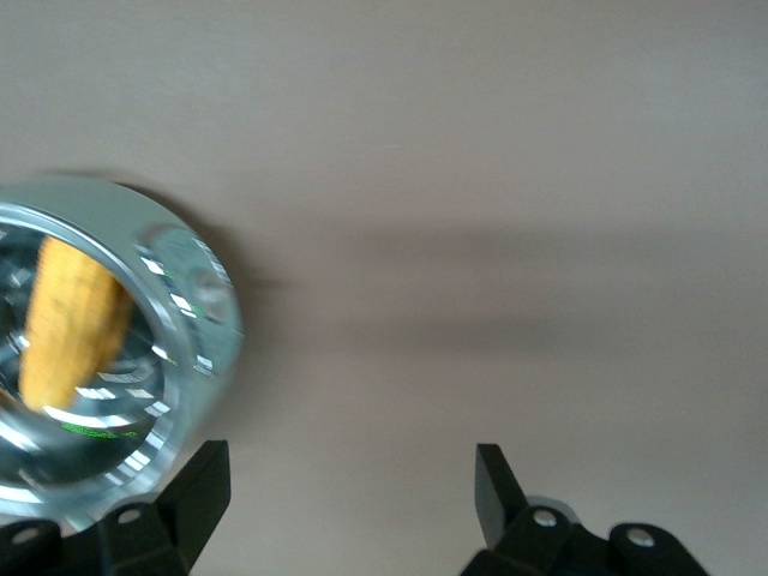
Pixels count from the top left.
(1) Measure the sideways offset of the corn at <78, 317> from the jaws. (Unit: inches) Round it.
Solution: 8 inches left, more or less.
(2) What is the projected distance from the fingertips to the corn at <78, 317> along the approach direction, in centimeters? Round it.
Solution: Estimated 17 centimeters.
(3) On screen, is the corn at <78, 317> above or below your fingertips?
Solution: In the picture, the corn at <78, 317> is above the fingertips.
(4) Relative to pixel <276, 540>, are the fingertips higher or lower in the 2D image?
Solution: The fingertips are higher in the 2D image.
